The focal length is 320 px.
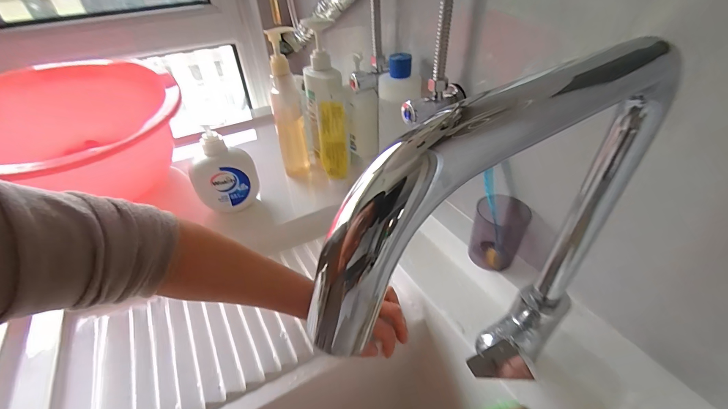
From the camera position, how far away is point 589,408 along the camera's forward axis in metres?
0.324

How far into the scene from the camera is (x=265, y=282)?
0.359m

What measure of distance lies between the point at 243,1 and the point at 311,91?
1.868ft

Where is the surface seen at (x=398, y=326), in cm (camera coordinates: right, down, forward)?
(4.4, 15.9, 41.6)

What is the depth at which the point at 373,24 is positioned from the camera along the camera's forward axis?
497mm

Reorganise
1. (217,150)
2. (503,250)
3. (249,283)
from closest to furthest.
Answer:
(249,283) < (503,250) < (217,150)

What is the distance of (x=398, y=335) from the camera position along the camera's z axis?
41.8cm

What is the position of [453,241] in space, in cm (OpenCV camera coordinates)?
(13.2, 5.5, 47.0)

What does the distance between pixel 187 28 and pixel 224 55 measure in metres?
0.146

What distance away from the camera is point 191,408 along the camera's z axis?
350mm

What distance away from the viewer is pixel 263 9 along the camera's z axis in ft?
3.013

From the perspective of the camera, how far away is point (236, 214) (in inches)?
22.61

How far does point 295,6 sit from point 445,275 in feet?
2.854

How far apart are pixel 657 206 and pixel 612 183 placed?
19.9 centimetres

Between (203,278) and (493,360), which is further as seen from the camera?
(203,278)

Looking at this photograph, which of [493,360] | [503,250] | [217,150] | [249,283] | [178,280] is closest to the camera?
[493,360]

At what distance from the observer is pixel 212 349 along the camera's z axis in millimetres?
388

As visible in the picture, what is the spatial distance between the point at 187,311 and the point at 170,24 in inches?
30.67

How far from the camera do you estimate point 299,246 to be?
54.7 centimetres

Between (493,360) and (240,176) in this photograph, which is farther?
(240,176)

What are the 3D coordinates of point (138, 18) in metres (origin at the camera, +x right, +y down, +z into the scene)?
(-0.553, -0.456, 0.782)

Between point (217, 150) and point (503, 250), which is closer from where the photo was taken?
point (503, 250)

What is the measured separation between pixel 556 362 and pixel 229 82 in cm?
112.7
